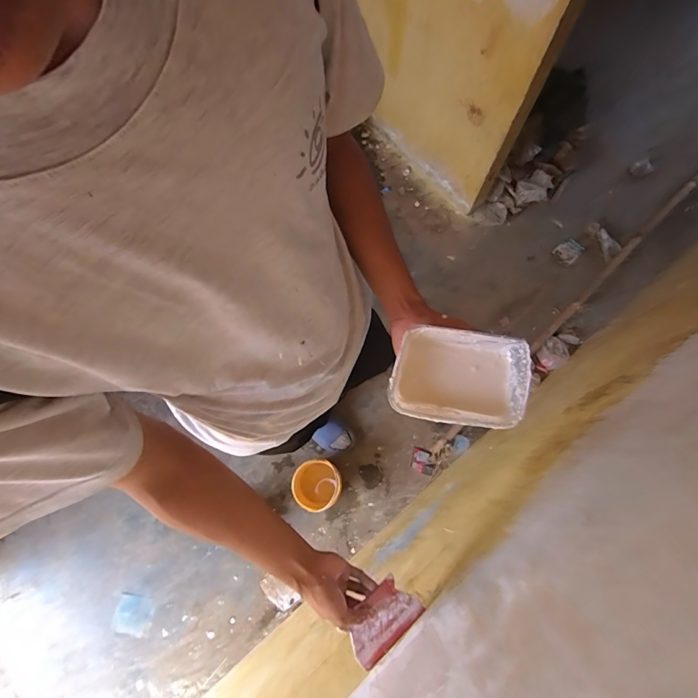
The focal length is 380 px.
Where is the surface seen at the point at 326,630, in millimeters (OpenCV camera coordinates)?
(-48, 599, 814)

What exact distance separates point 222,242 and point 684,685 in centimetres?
41.3

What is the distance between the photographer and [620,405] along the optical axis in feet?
2.384

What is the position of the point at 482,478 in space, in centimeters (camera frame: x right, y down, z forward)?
(34.9, 33.8, 99.9)

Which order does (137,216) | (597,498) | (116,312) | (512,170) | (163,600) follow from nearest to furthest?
(137,216) → (116,312) → (597,498) → (163,600) → (512,170)

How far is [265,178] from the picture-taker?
242 mm

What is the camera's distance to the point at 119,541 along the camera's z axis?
128.5 cm

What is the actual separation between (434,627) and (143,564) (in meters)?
1.149

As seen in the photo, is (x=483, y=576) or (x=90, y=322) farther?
(x=483, y=576)

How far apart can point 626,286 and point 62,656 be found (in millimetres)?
2450

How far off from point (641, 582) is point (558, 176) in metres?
1.692

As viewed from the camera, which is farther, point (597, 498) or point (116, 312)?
point (597, 498)

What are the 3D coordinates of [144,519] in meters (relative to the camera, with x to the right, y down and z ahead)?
(-0.705, 0.587, 1.319)

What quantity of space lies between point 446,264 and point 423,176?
0.435 meters

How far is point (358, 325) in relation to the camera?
0.536m

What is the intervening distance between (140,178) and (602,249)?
5.959ft

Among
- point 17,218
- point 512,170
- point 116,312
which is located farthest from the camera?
point 512,170

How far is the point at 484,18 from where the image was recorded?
1073 mm

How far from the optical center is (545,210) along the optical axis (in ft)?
5.312

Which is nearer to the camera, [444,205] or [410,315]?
[410,315]

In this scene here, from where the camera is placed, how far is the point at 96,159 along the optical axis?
161mm

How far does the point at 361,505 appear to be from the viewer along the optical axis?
1.348 m

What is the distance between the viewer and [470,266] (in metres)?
1.584
